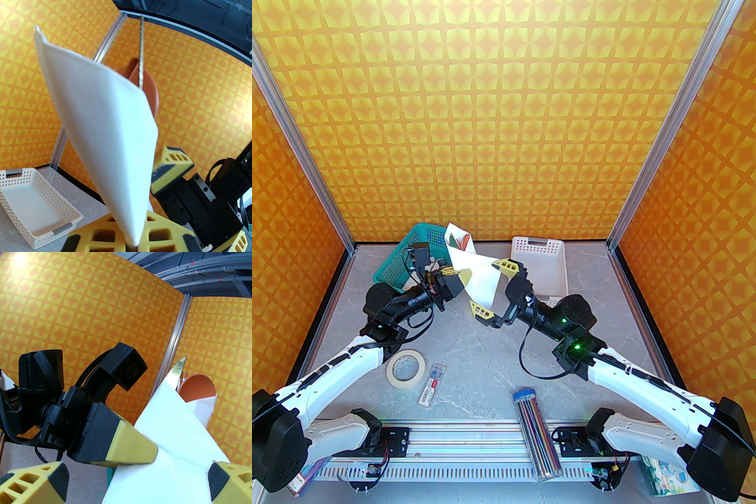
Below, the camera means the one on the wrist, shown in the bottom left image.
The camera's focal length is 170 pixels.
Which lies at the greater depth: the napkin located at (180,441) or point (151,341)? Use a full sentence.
Out of the napkin located at (180,441) and point (151,341), the one further from the camera is point (151,341).
